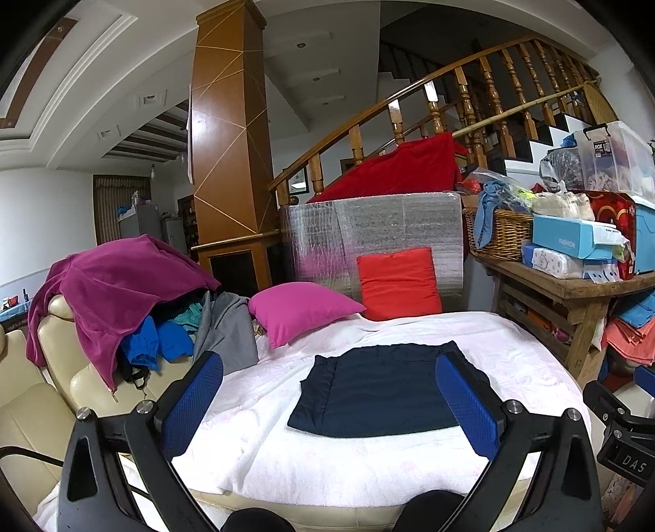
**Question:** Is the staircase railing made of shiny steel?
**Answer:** No, the staircase railing is brown and looks wooden.

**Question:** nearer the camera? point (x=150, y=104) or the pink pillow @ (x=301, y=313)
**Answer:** Pretty sure it's the pink pillow @ (x=301, y=313).

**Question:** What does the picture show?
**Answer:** A cluttered room with a dark folded cloth on a white-covered seat, pillows, piles of clothes, a loaded wooden table and a staircase behind, with black gripper arms in the foreground.

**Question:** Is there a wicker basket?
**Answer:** Yes, there is a wicker basket on the wooden table.

